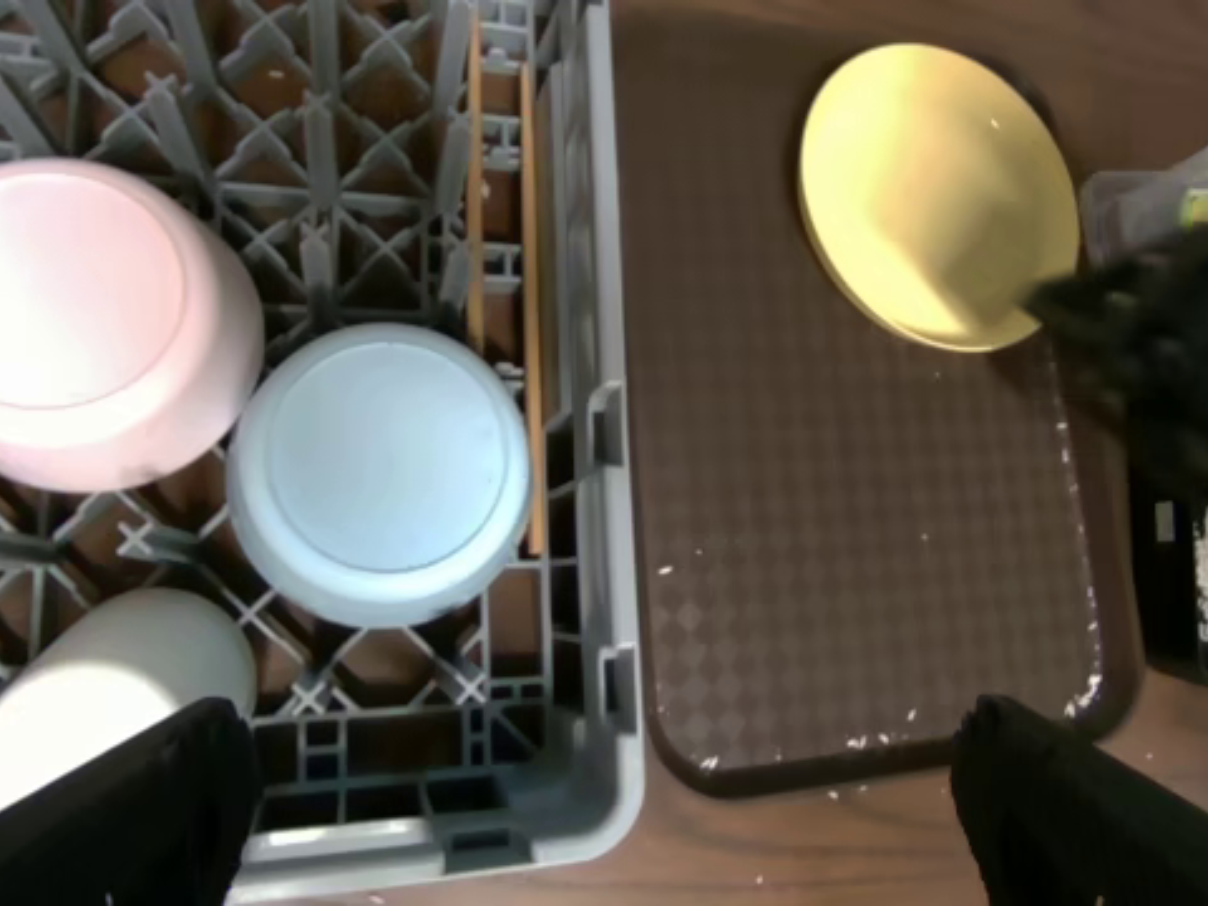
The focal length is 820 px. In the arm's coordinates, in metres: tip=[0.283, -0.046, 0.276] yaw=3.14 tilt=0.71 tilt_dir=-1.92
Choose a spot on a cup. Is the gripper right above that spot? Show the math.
Cup: at (71, 323)
Spot straight below the gripper: (411, 651)
Error right in the image ≈ -0.119 m
Error up in the image ≈ 0.106 m
Image right, in the arm's axes = (cos(yaw), sin(yaw)) = (cos(3.14), sin(3.14)) = (-1.000, 0.002)
Image up, in the arm's axes = (-sin(yaw), cos(yaw)) = (-0.002, -1.000)
Move = error right * image right + error up * image up = -0.119 * (-1.000, 0.002) + 0.106 * (-0.002, -1.000) = (0.119, -0.106) m
Goal = tip + move = (0.283, -0.046) + (0.119, -0.106) = (0.402, -0.152) m
Distance to move = sqrt(0.119^2 + (-0.106)^2) = 0.159 m
Lined up (within 0.02 m)? 0.159 >= 0.02, so no
